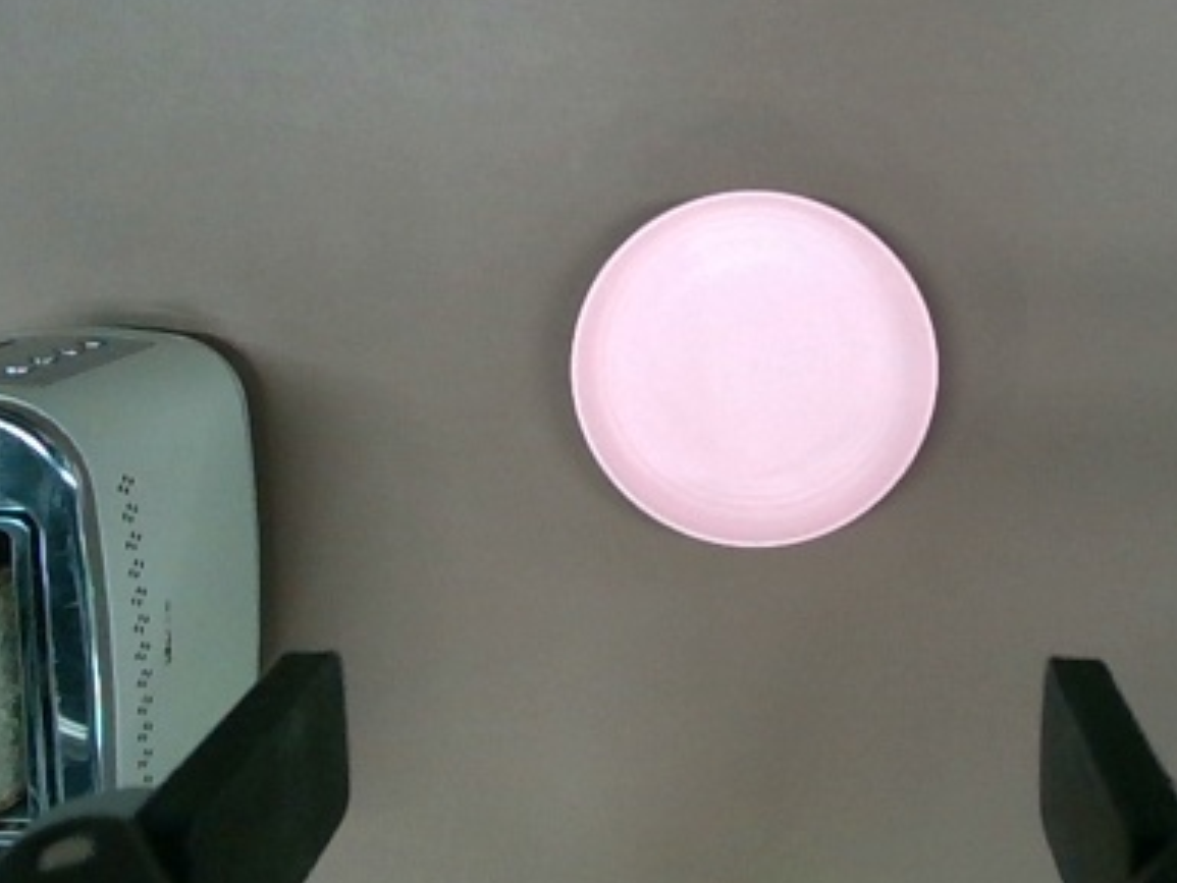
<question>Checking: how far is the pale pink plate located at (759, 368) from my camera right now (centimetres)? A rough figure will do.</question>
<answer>66 cm.</answer>
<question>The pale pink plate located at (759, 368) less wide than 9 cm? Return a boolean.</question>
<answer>False</answer>
